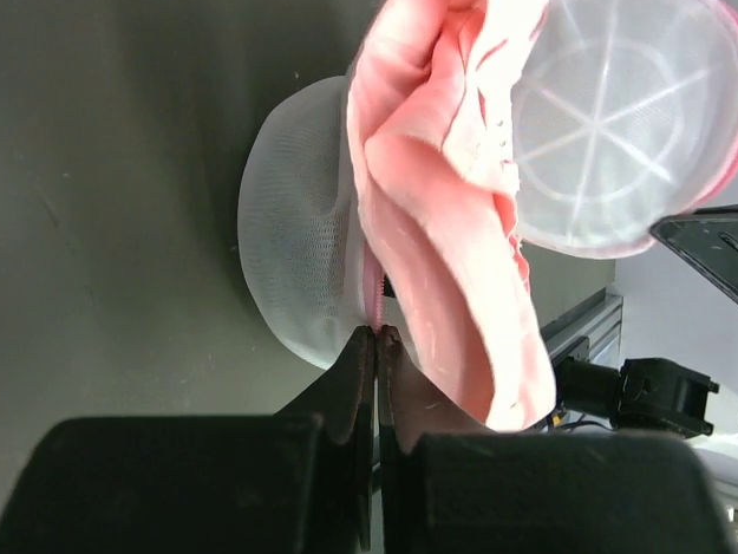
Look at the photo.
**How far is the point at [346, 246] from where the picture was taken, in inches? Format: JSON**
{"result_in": 6.2}

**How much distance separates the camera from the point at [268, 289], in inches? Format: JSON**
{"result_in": 7.6}

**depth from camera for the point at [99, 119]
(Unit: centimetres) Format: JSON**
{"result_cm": 16.6}

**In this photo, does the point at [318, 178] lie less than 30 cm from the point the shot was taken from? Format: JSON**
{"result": true}

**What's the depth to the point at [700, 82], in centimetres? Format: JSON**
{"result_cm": 24.1}

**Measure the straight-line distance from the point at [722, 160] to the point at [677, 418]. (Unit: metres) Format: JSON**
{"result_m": 0.324}

